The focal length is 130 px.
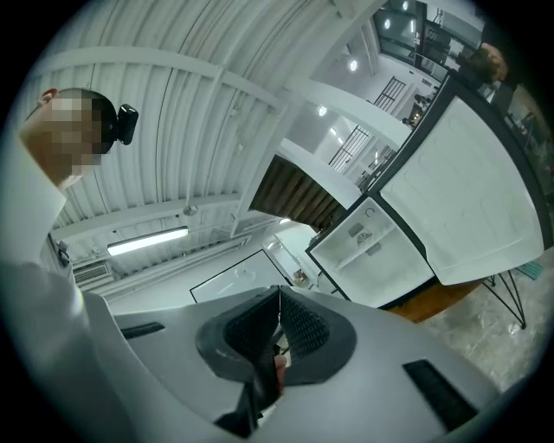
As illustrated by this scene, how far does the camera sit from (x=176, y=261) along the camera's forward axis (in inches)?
94.54

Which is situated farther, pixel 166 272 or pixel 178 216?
pixel 166 272

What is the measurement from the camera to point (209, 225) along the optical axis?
2529 mm

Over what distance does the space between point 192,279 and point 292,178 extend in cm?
328.4

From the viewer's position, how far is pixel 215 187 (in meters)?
2.02

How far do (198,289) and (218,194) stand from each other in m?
1.56

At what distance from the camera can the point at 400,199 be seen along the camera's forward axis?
11.85 inches

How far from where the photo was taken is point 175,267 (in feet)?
7.86

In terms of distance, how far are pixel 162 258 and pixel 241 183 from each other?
2394mm

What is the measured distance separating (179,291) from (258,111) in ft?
12.50

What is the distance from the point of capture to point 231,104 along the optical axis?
45.80 inches

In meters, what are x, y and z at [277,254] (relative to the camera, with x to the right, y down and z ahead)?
(-0.057, 0.997, 3.951)

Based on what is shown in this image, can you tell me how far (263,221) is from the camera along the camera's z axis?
3520 mm

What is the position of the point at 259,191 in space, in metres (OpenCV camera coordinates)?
(-0.399, -0.616, 2.543)

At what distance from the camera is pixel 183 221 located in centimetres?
200.8

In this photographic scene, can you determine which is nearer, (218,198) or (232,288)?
(232,288)
